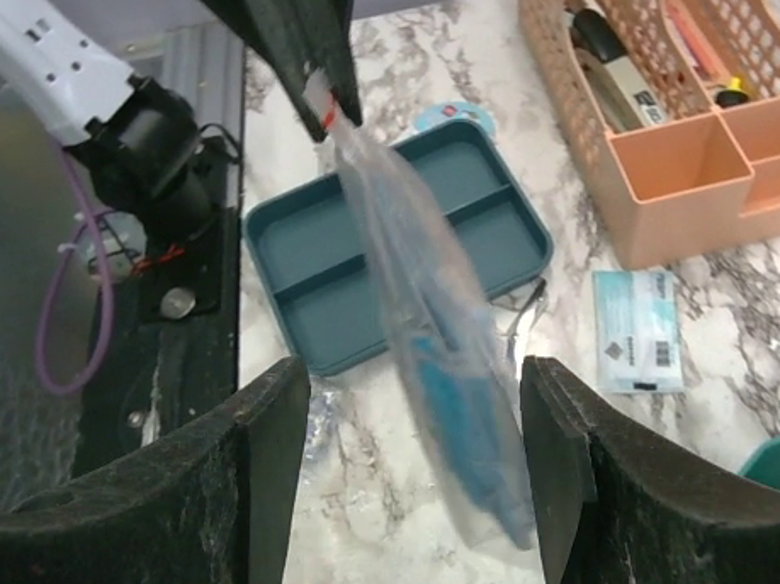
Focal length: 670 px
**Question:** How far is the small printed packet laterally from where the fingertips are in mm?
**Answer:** 152 millimetres right

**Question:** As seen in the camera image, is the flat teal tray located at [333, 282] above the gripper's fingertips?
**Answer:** yes

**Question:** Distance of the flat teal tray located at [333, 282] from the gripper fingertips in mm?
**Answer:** about 402 millimetres

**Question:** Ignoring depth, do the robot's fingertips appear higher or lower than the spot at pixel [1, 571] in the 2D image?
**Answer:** higher

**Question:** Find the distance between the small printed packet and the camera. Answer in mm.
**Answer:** about 494 millimetres

